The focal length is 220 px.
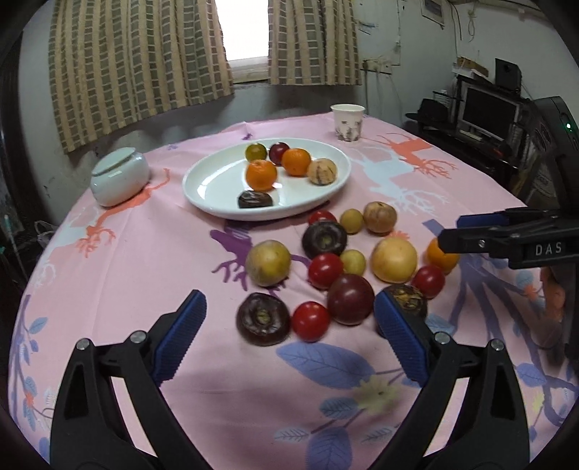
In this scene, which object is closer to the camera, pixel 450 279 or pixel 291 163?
pixel 450 279

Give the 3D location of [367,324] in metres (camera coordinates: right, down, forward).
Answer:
(0.062, 0.076, 0.159)

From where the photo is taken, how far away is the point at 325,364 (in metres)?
0.138

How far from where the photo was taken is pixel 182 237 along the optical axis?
250 mm

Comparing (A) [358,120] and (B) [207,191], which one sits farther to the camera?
(A) [358,120]

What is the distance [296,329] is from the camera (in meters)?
0.147

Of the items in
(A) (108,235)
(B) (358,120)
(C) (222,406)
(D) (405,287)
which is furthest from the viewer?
(B) (358,120)

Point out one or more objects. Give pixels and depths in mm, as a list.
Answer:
- plate [203,187]: 324 mm
- tomato [310,321]: 144 mm
- dark round fruit [263,318]: 153 mm
- plum [350,298]: 146 mm

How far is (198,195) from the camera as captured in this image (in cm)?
30.1

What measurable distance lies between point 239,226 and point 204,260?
0.204ft

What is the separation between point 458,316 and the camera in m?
0.146

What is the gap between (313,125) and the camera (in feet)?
1.788

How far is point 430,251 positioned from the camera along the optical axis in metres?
0.186

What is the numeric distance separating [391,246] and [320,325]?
0.094m

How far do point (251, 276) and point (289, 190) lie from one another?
16.1cm

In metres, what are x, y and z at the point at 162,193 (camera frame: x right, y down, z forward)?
(-0.218, -0.061, 0.333)

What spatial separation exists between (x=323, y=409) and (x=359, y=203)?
0.244m

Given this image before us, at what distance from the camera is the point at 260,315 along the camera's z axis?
0.155m
